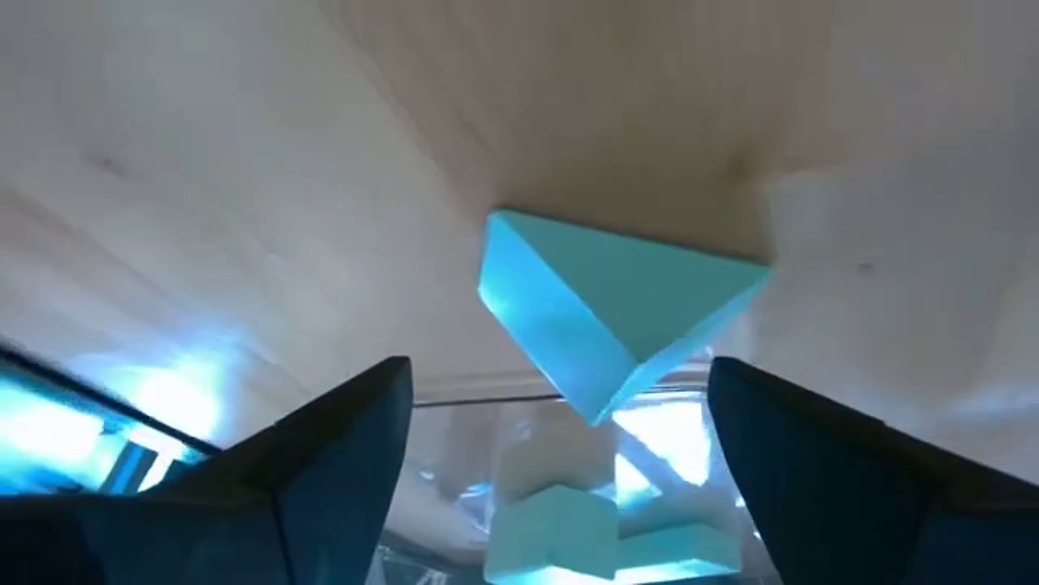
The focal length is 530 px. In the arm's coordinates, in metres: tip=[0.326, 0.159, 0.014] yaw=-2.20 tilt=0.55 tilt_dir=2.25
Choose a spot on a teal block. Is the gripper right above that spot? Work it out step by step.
Teal block: pixel (609, 309)
Where the gripper would land: (568, 378)
Error right in the picture ≈ 0.005 m
Error up in the picture ≈ 0.024 m
Picture right, in the arm's axes = (cos(yaw), sin(yaw)) = (cos(-2.20), sin(-2.20)) = (-0.589, -0.808)
Picture up, in the arm's axes = (-sin(yaw), cos(yaw)) = (0.808, -0.589)
Move = error right · picture right + error up · picture up = 0.005 · (-0.589, -0.808) + 0.024 · (0.808, -0.589) = (0.016, -0.018) m
Target = tip + move = (0.326, 0.159) + (0.016, -0.018) = (0.342, 0.141) m
Length of the move = √(0.016² + (-0.018)²) = 0.024 m
Lined up (within 0.02 m)? 0.024 ≥ 0.02, so no
